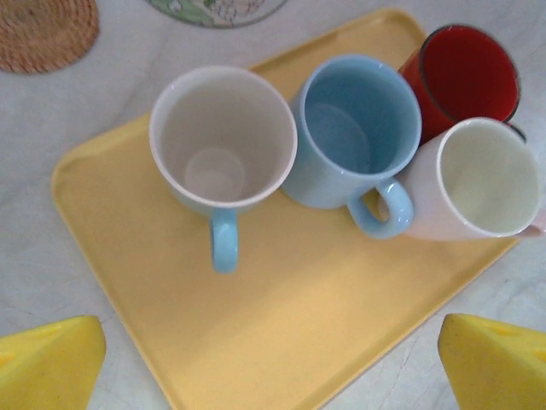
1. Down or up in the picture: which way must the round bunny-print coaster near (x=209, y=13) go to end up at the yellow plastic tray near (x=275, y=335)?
down
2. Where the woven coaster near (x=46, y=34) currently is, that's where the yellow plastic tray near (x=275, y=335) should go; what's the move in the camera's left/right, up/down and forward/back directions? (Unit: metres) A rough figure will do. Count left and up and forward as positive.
(0.19, 0.25, 0.01)
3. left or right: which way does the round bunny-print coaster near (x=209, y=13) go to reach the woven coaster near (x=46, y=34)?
left
